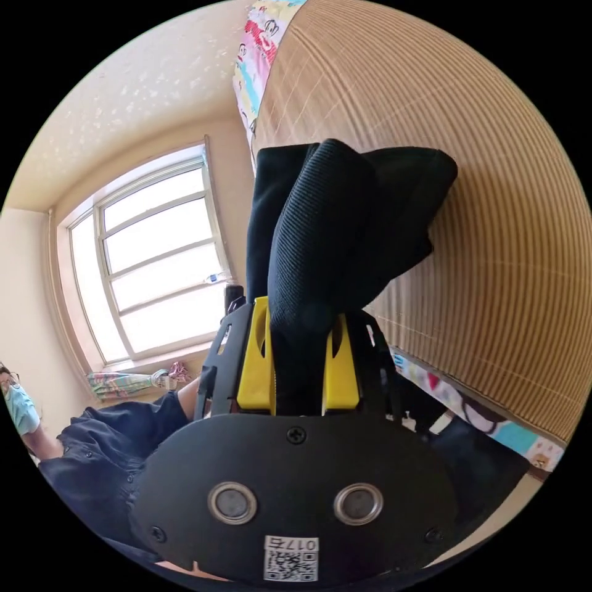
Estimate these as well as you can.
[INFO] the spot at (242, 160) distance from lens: 132 cm.
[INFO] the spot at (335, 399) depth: 6 cm.
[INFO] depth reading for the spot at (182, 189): 144 cm.
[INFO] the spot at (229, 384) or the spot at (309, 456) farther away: The spot at (229, 384).
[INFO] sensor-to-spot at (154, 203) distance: 135 cm.
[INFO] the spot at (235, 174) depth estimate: 135 cm.
